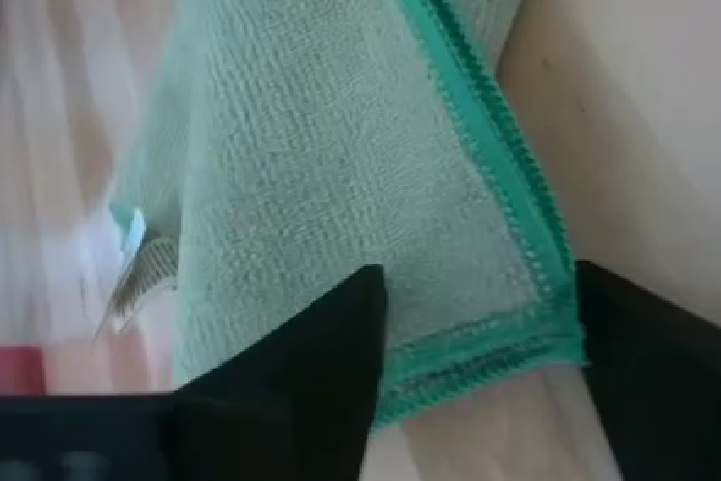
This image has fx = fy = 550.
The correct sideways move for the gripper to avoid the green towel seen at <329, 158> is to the right.
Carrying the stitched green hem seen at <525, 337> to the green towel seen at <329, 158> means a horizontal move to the left in the frame.
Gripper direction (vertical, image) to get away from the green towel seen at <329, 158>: down.
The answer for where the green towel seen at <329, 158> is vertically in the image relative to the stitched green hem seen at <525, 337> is up.
